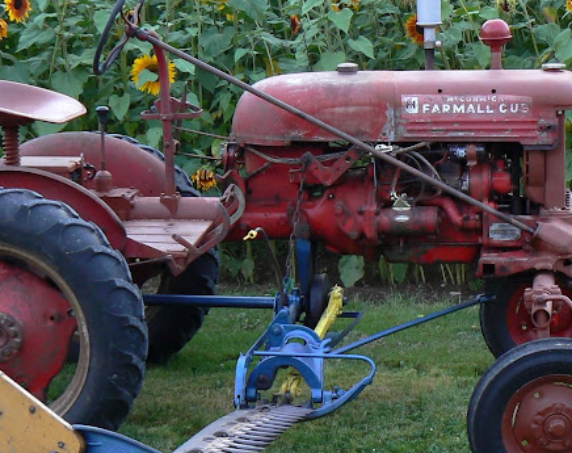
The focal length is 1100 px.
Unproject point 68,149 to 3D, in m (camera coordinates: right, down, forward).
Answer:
(-0.88, -0.31, 4.43)

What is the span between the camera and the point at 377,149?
149 inches

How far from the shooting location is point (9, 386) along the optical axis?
9.26 feet

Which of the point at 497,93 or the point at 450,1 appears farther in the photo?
the point at 450,1

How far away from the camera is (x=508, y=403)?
10.7ft

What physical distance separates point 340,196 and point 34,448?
4.99 feet

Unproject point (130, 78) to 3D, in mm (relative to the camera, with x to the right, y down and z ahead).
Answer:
(-802, -765, 5622)

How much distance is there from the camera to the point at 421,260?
3996 mm

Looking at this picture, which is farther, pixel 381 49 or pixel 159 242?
pixel 381 49

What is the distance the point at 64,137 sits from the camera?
4.43 m

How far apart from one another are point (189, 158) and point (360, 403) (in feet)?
6.02

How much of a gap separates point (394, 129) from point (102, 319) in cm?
120

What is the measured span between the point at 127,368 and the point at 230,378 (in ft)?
3.57

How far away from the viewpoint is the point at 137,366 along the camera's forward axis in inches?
136

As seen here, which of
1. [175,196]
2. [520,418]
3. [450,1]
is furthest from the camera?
[450,1]

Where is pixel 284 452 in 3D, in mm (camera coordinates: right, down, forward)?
(-8, 747, 3666)

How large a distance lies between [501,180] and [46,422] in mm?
1849

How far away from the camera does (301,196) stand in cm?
394

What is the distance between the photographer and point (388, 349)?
488 centimetres

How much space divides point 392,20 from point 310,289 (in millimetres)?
2081

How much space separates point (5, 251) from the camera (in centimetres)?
346

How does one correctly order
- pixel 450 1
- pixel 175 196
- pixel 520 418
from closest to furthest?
pixel 520 418 → pixel 175 196 → pixel 450 1

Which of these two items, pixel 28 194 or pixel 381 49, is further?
pixel 381 49
